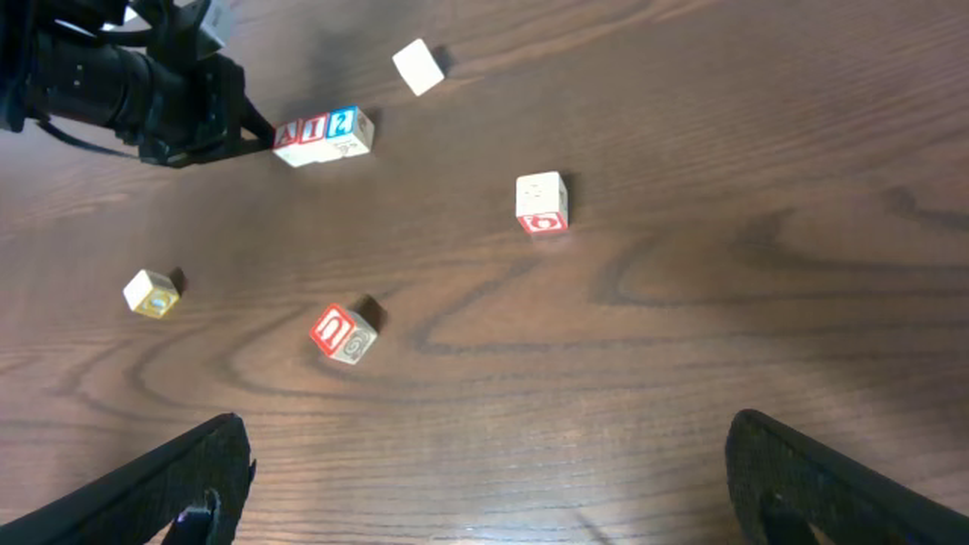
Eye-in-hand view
Q1. vertical distance from gripper axis to the plain pale cube near (418, 68) (gripper frame)? Reply in plain English.
A1. It's 5.4 centimeters up.

Q2. How far left/right must the TCP travel to sit in line with the plain pale cube near (418, 68)? Reply in plain English.
A2. Just about 5.7 centimeters to the left.

Q3. After a 23 centimeters push forward along its pointing axis, is the end effector still shy of the plain pale cube near (418, 68)?
A3. Yes

